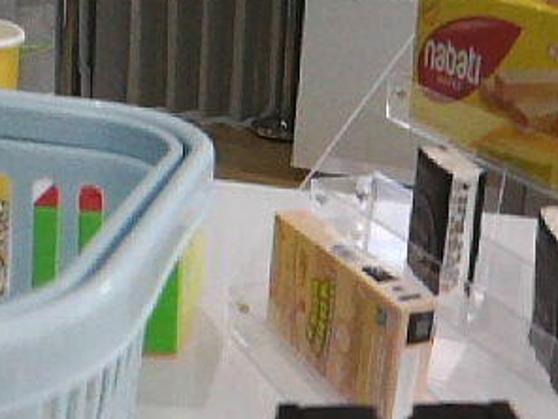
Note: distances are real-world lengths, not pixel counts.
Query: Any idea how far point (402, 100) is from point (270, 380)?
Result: 203 mm
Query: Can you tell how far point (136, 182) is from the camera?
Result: Maybe 393 mm.
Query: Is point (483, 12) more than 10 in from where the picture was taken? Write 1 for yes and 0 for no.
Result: 1
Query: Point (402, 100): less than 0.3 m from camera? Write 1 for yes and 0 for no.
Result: 0
